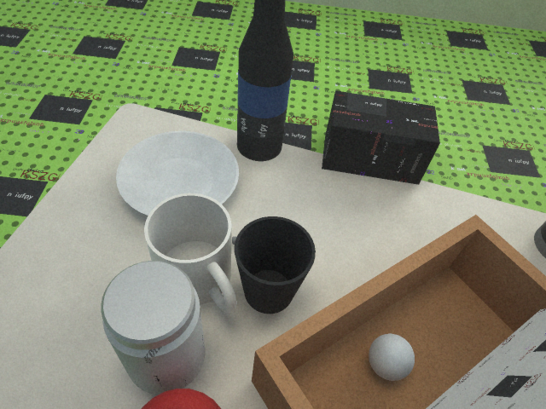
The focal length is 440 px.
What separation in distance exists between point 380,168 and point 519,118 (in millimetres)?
281

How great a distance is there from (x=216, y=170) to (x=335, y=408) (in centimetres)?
29.7

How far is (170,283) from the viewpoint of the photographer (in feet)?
1.038

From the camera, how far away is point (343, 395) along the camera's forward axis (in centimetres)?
38.6

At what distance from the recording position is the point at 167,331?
11.59 inches

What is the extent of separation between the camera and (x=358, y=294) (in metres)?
0.369

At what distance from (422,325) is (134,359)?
27.8 cm

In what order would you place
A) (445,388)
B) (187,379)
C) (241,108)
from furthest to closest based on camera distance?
(241,108) > (445,388) > (187,379)

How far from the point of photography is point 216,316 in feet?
1.399

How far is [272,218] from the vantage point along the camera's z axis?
1.334 feet

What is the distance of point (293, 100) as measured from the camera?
0.648 m

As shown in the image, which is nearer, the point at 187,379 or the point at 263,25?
the point at 187,379

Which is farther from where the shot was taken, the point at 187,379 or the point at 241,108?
the point at 241,108

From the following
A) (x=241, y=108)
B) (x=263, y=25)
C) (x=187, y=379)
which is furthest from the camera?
(x=241, y=108)

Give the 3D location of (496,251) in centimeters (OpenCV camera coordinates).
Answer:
(21.2, 4.5, 41.6)

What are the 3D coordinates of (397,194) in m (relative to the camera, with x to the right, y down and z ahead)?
(0.155, -0.012, 0.545)

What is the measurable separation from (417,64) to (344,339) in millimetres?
513

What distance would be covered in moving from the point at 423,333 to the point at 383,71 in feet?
1.470

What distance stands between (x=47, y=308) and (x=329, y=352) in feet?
0.893

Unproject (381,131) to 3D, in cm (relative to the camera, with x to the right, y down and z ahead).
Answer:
(12.6, -8.4, 50.4)

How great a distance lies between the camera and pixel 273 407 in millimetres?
358

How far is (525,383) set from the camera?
0.279m
